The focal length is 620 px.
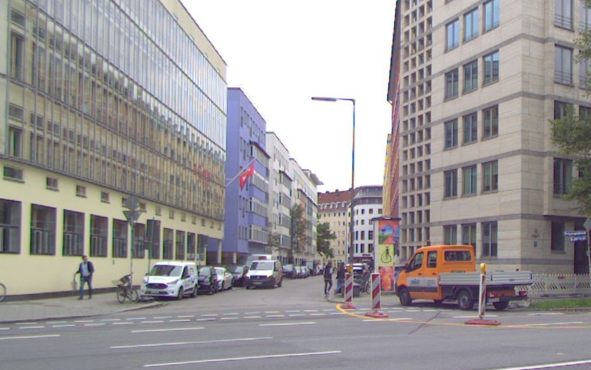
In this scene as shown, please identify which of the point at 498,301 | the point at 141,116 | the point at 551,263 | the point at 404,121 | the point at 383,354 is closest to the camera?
the point at 383,354

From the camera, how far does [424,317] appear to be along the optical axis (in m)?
15.7

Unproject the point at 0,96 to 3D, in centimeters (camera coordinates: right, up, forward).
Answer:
(-1049, 296, 2490)

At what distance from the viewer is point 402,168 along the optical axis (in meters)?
43.2

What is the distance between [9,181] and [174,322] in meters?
13.5

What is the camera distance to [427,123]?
135 ft

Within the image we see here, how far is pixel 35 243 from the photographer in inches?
1068

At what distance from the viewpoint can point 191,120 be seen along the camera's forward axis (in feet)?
153

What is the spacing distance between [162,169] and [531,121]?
22.6m

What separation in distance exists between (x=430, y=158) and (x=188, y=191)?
706 inches

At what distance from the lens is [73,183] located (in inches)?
1173

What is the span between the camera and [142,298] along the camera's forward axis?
85.2 feet

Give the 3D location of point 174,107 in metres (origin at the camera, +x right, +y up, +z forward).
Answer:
(-7.70, 4.71, 42.83)

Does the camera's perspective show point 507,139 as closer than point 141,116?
Yes

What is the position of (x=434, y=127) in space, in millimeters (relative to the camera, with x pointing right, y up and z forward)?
(9014, 3586, 39320)

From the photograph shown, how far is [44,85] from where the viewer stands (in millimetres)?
27520

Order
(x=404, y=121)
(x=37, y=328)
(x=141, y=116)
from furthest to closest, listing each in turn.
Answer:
(x=404, y=121), (x=141, y=116), (x=37, y=328)

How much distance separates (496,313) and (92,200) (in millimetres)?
21330

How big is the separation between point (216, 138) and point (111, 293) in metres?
28.6

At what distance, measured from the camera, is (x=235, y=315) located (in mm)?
16595

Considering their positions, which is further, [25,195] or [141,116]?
[141,116]

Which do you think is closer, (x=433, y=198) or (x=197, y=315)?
(x=197, y=315)

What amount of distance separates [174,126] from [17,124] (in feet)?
59.3
